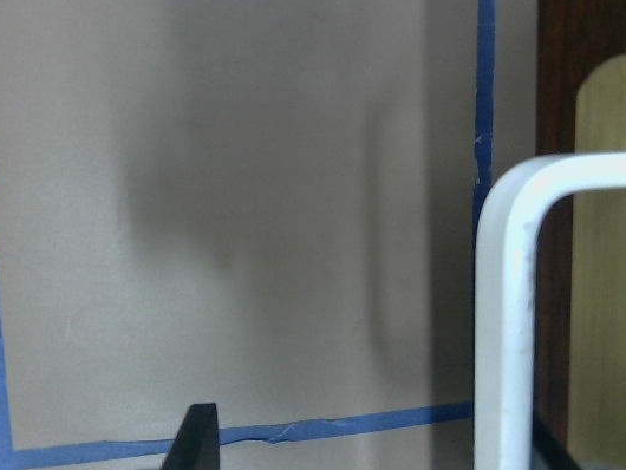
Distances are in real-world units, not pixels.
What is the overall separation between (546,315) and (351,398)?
0.149 meters

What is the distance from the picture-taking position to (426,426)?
30.1 centimetres

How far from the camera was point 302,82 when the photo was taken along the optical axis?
10.29 inches

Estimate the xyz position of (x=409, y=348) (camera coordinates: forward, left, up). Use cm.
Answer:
(29.2, -5.1, -6.0)

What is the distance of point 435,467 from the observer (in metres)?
0.305

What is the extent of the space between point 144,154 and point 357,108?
0.104 m

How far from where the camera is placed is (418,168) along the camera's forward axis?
27.9cm

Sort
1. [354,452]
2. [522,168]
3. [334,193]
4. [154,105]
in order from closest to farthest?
[522,168] → [154,105] → [334,193] → [354,452]

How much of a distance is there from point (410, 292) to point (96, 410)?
0.166 metres

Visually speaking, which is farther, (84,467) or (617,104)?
(84,467)

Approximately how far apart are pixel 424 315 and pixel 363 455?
0.082 meters

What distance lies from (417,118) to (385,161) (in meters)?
0.027

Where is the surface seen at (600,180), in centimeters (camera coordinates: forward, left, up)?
(12.9, -6.8, 1.3)

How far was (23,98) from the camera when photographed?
0.780ft

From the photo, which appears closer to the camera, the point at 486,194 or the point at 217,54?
the point at 217,54

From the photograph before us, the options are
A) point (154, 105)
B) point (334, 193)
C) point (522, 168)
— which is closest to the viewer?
point (522, 168)

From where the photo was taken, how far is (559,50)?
6.20 inches

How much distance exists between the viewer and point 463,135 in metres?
0.282

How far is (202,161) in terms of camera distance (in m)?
0.257

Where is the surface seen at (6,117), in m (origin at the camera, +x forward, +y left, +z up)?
(0.238, 0.134, 0.051)

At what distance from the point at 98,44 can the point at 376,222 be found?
154 millimetres

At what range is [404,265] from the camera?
0.935ft
